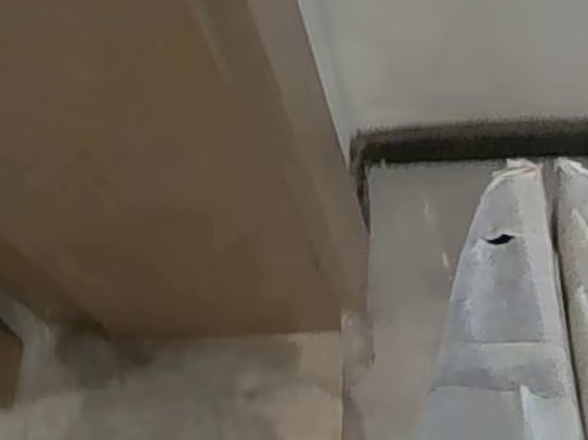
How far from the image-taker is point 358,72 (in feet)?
2.303

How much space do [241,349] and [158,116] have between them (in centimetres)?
31.9

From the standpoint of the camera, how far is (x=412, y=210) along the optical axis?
77.5cm

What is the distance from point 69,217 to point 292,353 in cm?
23.4

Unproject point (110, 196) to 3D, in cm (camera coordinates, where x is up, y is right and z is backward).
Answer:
(1.3, -9.8, -54.3)

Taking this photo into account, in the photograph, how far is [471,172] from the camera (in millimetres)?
784

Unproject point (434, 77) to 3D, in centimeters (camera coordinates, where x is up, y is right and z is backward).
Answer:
(10.9, 10.8, -70.3)

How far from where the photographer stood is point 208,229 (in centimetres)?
57.8

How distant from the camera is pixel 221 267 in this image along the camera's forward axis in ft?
2.074

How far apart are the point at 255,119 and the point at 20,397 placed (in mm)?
398

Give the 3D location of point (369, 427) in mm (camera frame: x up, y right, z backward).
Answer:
(-158, 59, -697)

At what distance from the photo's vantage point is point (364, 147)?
78.2 cm

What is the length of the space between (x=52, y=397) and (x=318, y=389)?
0.676 feet

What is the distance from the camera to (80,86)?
1.459 feet

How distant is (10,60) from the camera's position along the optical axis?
1.410 feet

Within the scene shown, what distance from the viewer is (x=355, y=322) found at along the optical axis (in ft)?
2.428

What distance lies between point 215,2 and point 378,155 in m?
0.412
